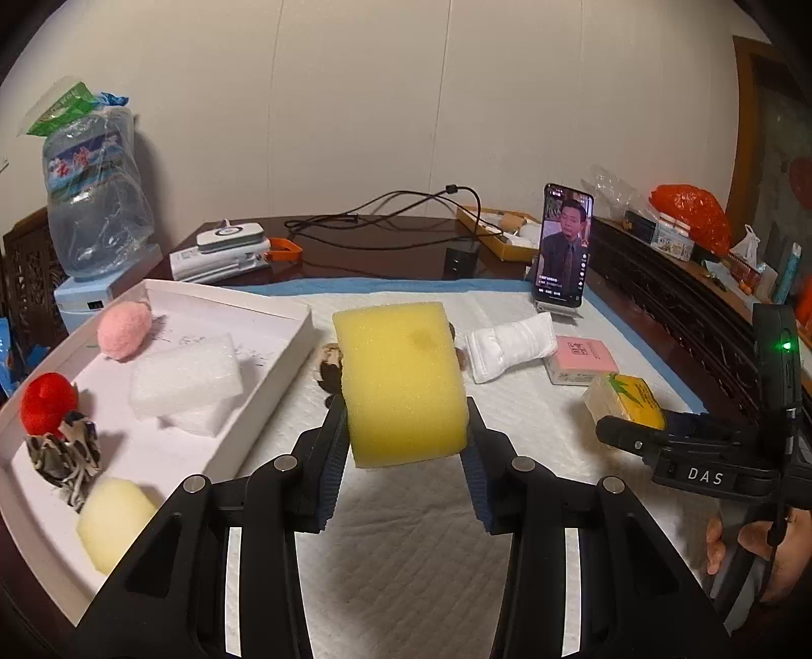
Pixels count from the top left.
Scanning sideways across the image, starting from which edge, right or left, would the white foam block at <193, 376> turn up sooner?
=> left
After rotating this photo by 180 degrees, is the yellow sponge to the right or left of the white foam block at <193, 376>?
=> left
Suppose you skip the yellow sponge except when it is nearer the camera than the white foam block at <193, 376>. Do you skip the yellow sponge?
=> no
